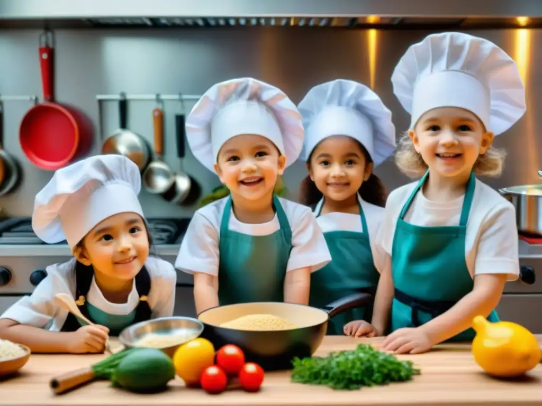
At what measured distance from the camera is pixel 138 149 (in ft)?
7.38

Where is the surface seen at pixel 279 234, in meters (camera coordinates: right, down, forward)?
(0.02, 0.07, 1.28)

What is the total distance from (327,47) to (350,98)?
2.61 ft

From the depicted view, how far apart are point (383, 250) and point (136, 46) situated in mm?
1443

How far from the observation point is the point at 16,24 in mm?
2248

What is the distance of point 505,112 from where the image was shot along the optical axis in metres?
1.22

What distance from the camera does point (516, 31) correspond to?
7.45 feet

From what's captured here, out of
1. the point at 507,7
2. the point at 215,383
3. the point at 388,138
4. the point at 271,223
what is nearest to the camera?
the point at 215,383

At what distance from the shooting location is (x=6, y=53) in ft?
7.52

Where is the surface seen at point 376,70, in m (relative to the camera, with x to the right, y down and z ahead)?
(0.41, -0.52, 2.28)

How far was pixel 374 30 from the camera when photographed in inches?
88.5

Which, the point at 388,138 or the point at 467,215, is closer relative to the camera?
the point at 467,215

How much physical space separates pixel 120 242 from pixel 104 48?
1.41 m

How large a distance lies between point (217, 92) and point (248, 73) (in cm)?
108

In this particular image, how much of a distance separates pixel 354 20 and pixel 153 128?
0.87 meters

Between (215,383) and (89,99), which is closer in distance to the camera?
(215,383)

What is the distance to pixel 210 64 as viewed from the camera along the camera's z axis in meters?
2.28

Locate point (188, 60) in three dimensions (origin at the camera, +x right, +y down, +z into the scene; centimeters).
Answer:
(-32, -56, 228)

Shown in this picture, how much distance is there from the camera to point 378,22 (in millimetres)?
2199

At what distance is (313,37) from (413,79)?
42.7 inches

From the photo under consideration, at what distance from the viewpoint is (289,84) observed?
2.28 meters

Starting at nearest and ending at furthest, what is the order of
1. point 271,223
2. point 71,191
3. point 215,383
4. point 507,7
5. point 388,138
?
point 215,383 < point 71,191 < point 271,223 < point 388,138 < point 507,7

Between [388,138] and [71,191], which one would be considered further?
[388,138]
